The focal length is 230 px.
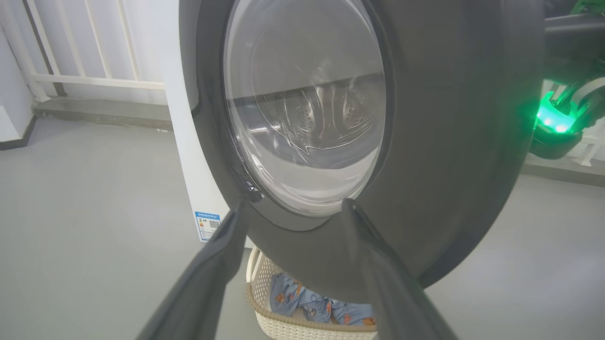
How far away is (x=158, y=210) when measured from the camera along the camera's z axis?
2.441 feet

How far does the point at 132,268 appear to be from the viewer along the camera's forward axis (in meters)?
0.564

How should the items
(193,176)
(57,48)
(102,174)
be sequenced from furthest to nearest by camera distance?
1. (57,48)
2. (102,174)
3. (193,176)

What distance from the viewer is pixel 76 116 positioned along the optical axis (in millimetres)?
1253

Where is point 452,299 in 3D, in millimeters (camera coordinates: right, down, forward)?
(370, 329, 558)

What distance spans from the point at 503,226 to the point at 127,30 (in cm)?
180.1

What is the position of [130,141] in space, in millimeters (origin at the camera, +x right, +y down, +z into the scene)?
(-852, -118, 1142)

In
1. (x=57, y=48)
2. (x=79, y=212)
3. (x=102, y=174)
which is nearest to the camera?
(x=79, y=212)

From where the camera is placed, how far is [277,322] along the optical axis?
382 mm

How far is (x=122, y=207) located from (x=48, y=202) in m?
0.255

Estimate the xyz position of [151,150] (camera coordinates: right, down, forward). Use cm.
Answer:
(-70.3, -6.8, 107.9)

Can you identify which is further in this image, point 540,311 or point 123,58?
point 123,58

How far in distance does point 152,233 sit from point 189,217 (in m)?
0.108

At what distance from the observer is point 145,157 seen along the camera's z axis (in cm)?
102.9

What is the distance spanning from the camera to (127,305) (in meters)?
0.489

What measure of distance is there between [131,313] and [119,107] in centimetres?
125.0

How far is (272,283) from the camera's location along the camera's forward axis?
0.546m

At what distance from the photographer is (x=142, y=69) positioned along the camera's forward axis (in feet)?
3.856

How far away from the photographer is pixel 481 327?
500mm

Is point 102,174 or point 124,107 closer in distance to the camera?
point 102,174

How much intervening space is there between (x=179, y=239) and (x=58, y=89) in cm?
148.0

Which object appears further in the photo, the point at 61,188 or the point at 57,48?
the point at 57,48

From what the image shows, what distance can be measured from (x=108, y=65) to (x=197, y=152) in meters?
1.155
